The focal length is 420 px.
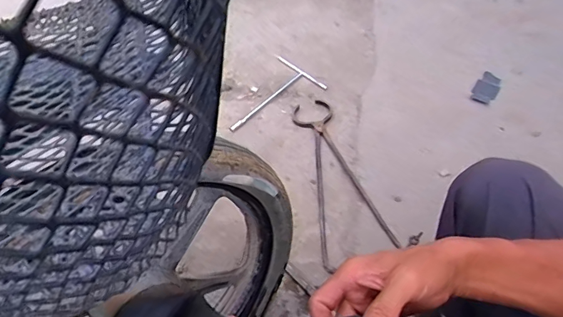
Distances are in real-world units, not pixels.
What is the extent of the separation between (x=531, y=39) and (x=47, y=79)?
1.268 meters

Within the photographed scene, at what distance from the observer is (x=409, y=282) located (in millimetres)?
348

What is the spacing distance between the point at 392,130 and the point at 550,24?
0.599 meters

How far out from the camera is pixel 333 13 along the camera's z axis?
4.577 ft

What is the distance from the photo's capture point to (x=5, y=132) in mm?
234

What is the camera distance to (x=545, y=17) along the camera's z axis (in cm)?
123.2

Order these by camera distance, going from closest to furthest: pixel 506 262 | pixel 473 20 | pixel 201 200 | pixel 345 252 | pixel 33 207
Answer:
pixel 33 207
pixel 506 262
pixel 201 200
pixel 345 252
pixel 473 20

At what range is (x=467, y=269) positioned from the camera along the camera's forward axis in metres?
0.394

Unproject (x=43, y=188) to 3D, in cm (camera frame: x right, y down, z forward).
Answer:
(-11.6, 1.5, 20.6)

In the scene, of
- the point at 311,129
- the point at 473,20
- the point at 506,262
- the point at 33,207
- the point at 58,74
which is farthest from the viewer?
the point at 473,20

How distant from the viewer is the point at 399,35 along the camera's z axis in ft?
4.205

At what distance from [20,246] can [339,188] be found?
2.823 feet

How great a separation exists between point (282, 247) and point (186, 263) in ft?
0.989

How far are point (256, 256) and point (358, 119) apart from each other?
526mm

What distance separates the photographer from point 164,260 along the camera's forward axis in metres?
0.611

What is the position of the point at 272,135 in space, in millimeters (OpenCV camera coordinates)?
(-24, -60, 1113)

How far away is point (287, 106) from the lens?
117.5 centimetres

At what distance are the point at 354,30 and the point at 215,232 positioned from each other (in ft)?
2.529

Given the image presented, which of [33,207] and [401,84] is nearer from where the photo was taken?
[33,207]

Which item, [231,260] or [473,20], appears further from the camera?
[473,20]

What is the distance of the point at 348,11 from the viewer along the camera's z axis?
139.7 cm

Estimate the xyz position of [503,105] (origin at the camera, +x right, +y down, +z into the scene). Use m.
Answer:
(0.557, -0.133, 1.065)
